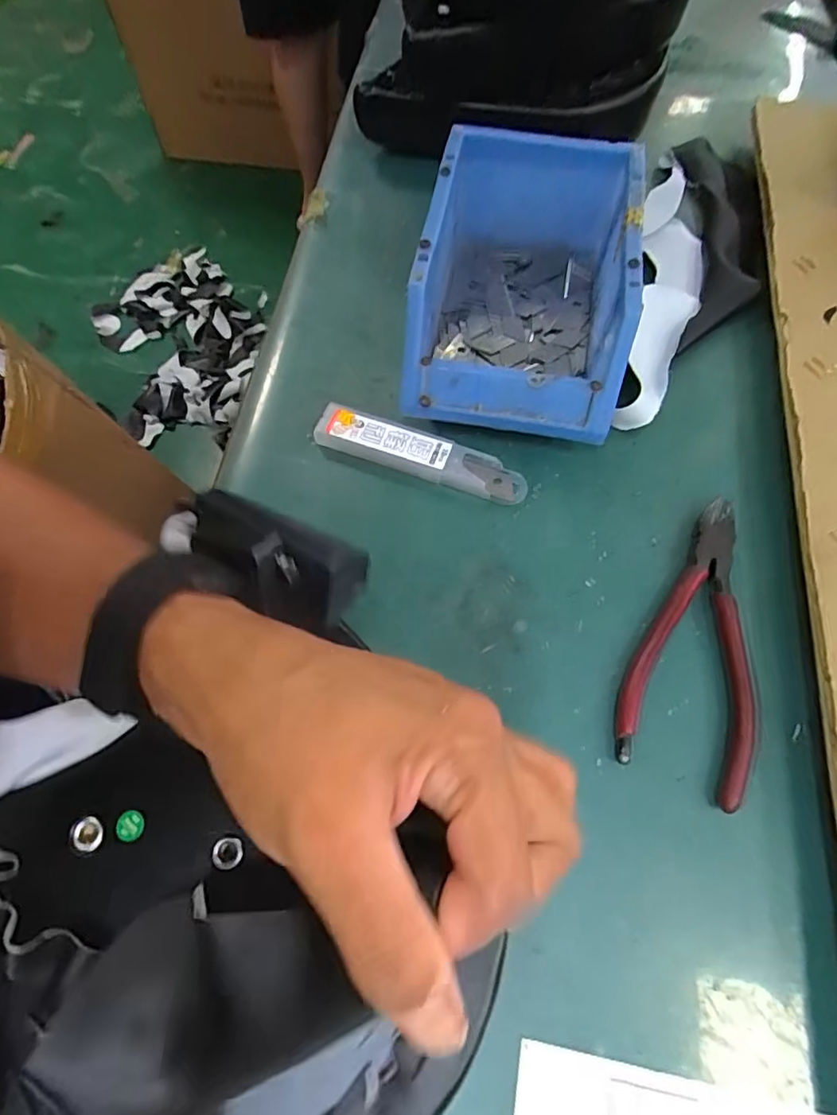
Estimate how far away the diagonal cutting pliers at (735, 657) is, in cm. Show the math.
Edges: (721, 500), (721, 810)
Physical size parallel to the image plane: about 15.8 cm
Apparent size = 810 - 500 = 310 px
Focal length: about 550 px
Depth = focal length * physical size / apparent size = 550 * 15.8 / 310 = 28.0 cm
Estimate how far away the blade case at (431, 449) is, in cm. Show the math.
Edges: (317, 422), (527, 490)
Physical size parallel to the image plane: about 13.0 cm
Apparent size = sqrt((527 - 317)^2 + (490 - 422)^2) = 221 px
Depth = focal length * physical size / apparent size = 550 * 13.0 / 221 = 32.4 cm
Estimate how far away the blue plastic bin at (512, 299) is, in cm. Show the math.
Edges: (526, 132), (526, 435)
Physical size parallel to the image plane: about 18.3 cm
Apparent size = 435 - 132 = 303 px
Depth = focal length * physical size / apparent size = 550 * 18.3 / 303 = 33.2 cm
